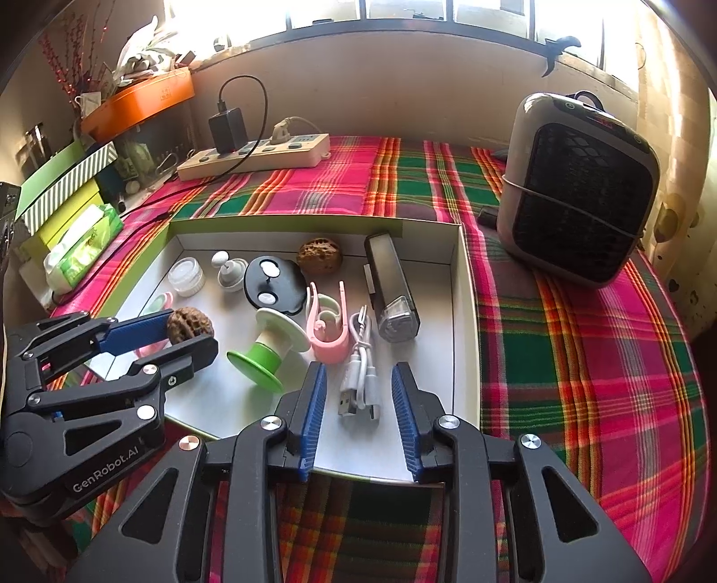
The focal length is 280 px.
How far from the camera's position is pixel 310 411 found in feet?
0.284

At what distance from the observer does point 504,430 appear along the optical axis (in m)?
0.114

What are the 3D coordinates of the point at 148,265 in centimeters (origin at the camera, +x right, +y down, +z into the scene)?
(-17.3, -2.9, 18.1)

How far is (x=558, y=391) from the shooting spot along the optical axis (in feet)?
0.399

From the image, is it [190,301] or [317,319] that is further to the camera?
[190,301]

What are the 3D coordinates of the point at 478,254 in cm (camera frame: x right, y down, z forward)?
(9.4, -3.5, 19.5)

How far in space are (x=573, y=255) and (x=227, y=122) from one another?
0.431m

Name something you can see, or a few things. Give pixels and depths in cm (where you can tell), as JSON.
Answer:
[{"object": "pink clip", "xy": [330, 328], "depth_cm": 14.5}, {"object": "coiled white USB cable", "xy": [359, 386]}, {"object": "heater", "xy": [578, 189], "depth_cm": 12.0}, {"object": "brown walnut", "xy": [191, 323], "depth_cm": 14.0}, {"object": "black torch", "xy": [392, 287], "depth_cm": 14.0}]

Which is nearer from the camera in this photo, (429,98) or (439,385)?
(439,385)

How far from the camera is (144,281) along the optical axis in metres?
0.178

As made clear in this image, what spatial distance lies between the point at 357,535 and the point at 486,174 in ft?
1.222

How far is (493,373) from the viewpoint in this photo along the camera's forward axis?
135 mm

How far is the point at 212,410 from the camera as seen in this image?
12.9 centimetres

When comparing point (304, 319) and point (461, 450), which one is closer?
point (461, 450)

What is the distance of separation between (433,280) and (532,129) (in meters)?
0.122

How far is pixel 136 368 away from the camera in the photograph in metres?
0.091

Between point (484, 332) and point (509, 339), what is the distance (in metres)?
0.017

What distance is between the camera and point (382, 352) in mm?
147
